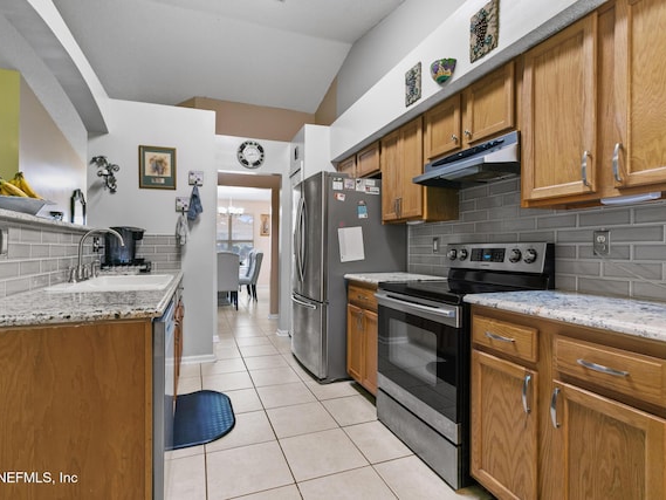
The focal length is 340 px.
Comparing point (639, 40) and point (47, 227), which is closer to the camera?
point (639, 40)

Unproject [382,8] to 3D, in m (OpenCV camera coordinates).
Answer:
(0.48, -2.38, 3.42)

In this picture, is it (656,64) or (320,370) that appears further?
(320,370)

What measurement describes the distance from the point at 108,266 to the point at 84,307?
2.02 metres

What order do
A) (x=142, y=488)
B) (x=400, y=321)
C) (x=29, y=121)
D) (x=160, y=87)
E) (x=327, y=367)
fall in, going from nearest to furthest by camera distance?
(x=142, y=488)
(x=400, y=321)
(x=327, y=367)
(x=29, y=121)
(x=160, y=87)

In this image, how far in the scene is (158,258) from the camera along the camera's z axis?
128 inches

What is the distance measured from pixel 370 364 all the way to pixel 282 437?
79cm

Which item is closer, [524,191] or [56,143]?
[524,191]

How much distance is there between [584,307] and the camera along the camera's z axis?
1257mm

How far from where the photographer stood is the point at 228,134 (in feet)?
15.4

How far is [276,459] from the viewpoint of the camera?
5.84ft

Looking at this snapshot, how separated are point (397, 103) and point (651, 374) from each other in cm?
223

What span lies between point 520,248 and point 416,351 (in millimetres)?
827

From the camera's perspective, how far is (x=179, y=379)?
9.39 feet

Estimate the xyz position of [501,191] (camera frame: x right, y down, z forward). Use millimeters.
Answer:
(1057, -367, 2193)

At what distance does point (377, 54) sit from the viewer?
3608mm

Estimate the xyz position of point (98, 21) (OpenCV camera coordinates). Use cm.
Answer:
(-240, -233, 346)

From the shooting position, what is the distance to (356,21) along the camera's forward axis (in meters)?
3.68

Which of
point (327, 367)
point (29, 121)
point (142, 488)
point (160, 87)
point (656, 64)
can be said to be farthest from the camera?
point (160, 87)

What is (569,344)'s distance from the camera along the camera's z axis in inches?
45.8

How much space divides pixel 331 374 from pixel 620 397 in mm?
2061

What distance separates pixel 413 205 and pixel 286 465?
1849 millimetres

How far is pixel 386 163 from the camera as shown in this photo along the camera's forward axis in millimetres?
2929
